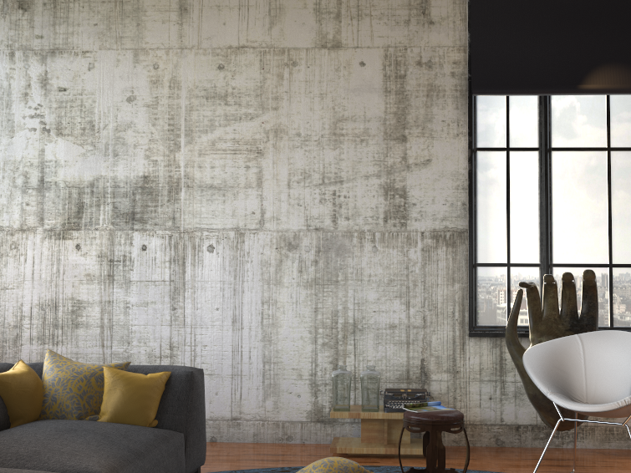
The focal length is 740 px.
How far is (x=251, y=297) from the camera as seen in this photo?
6.56m

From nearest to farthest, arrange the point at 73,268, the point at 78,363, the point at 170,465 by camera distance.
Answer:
the point at 170,465 < the point at 78,363 < the point at 73,268

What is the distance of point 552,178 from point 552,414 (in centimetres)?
210

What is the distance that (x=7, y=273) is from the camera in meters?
6.77

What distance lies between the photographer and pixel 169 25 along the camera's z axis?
6.87 metres

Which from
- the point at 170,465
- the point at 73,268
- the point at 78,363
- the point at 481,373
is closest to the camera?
the point at 170,465

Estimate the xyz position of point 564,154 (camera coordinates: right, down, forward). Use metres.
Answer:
(2.22, -0.73, 6.53)

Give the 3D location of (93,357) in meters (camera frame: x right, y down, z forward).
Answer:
(-1.97, 1.07, 6.63)

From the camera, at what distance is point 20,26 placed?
7.00 metres

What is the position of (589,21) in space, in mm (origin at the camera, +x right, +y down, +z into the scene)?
(2423, -1902, 6507)

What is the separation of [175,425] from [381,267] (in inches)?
115

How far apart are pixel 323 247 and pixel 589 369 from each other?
2.49m

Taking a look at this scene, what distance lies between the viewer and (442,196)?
6489 mm

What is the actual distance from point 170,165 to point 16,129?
4.79 ft

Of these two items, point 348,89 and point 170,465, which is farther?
point 348,89

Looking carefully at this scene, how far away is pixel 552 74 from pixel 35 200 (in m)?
4.75

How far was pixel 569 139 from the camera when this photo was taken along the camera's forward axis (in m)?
6.54

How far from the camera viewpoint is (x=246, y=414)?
6454 millimetres

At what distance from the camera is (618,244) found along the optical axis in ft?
21.0

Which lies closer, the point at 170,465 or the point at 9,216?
the point at 170,465

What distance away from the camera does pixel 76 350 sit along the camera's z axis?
6648 mm

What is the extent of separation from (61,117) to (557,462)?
5197mm

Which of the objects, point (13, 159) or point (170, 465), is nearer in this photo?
point (170, 465)
